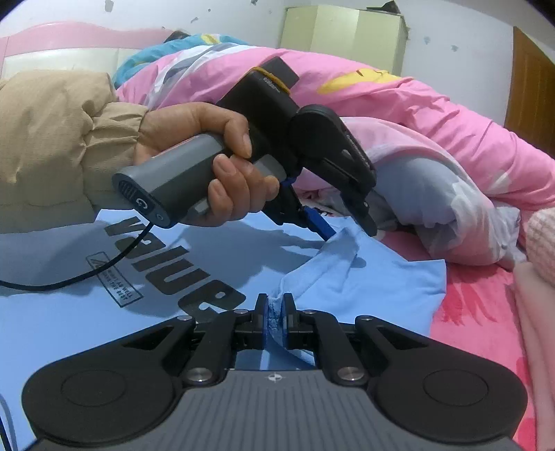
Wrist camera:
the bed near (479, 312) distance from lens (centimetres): 22.1
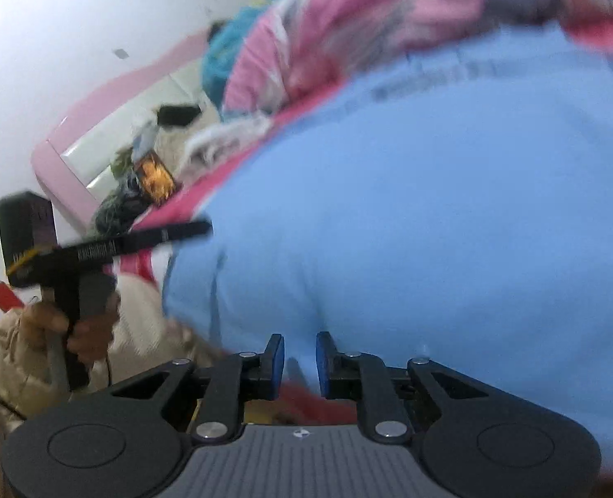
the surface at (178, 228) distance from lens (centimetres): 21.3
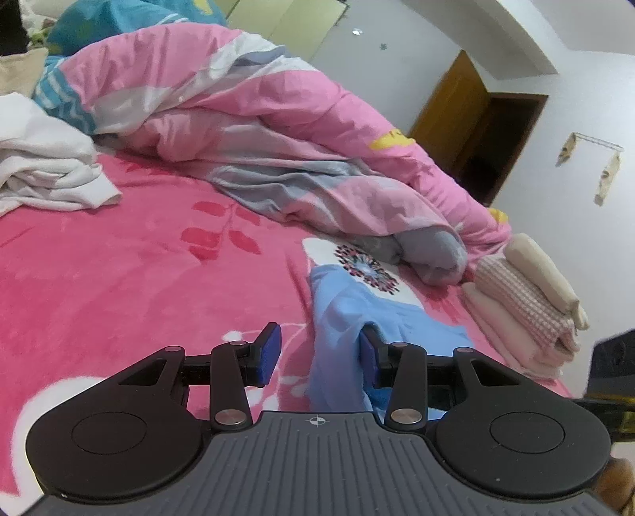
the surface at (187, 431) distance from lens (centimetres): 5.1
